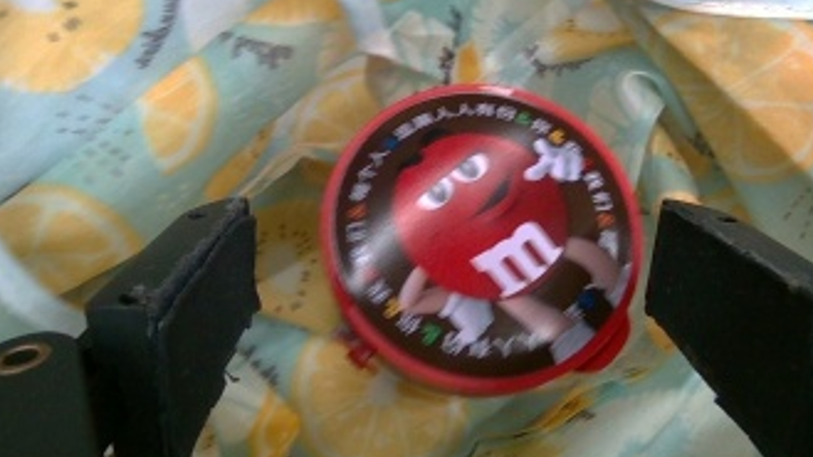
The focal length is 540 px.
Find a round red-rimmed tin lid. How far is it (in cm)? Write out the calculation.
Pixel: (483, 228)
Opposite edges: (324, 239), (638, 239)
Span in the image = 638 - 324 = 314 px
Physical span ~ 6.2 cm
Distance from the camera = focal length * physical span / span in the image = 540 * 6.2 / 314 = 10.7 cm
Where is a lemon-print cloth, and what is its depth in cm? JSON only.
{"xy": [127, 107], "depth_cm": 12.3}
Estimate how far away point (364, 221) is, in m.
0.105
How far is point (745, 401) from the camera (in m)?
0.075
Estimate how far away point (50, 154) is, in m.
0.123
